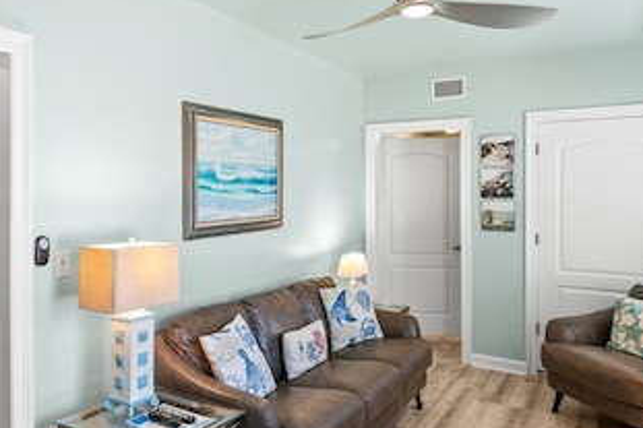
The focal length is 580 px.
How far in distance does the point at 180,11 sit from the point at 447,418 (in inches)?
123

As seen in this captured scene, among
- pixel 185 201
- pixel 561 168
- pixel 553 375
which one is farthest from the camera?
pixel 561 168

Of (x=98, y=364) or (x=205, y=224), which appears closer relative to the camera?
(x=98, y=364)

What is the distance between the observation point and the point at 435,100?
529cm

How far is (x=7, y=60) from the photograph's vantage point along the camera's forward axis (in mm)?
2187

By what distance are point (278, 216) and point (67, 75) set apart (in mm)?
2017

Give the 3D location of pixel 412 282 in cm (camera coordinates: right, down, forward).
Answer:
(92, 73, 642)

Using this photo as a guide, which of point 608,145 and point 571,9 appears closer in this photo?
point 571,9

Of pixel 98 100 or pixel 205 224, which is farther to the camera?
pixel 205 224

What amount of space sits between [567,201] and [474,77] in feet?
4.14

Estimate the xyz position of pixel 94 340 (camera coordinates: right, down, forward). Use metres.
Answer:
(-1.08, 0.59, 2.61)

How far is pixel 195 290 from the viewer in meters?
3.35

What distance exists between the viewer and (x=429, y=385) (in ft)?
15.5

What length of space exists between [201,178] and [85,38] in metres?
1.08

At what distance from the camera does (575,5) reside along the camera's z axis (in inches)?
144

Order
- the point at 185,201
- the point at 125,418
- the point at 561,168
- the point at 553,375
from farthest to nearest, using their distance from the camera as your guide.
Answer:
the point at 561,168, the point at 553,375, the point at 185,201, the point at 125,418

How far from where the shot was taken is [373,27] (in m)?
3.95

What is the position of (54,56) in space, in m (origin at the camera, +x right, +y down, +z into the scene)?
(-1.17, -0.69, 2.40)

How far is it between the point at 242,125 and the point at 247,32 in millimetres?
628

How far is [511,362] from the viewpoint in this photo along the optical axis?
5.09m

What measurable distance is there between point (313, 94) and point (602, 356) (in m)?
2.73

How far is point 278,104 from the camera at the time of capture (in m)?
4.22

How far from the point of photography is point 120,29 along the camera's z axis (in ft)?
9.08
